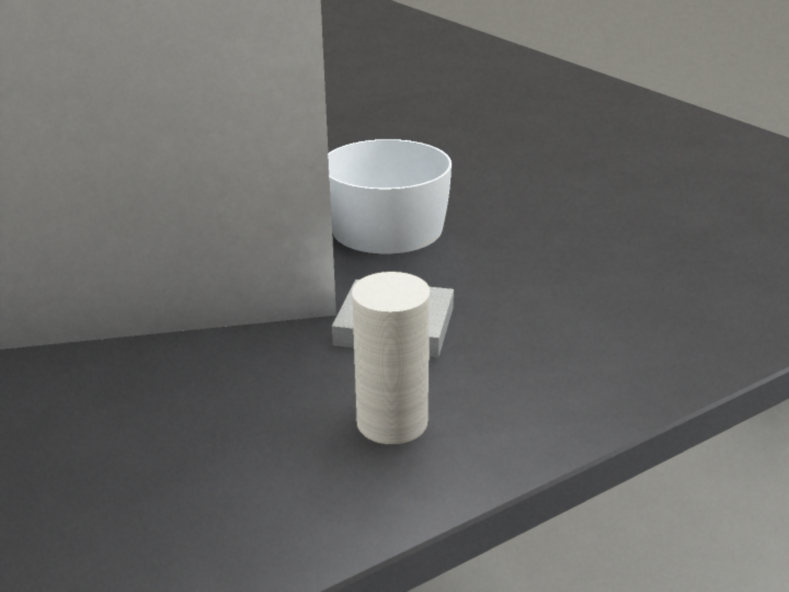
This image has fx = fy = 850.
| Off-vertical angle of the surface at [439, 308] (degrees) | 89 |
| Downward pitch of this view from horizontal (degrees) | 31 |
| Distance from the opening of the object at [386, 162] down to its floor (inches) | 2.1 |
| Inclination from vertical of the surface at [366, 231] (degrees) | 8 |
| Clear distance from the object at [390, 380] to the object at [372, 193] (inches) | 7.3 |
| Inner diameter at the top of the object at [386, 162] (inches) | 4.1 |
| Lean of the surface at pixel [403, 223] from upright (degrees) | 6 |
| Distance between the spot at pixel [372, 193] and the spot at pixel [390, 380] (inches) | 9.0 |
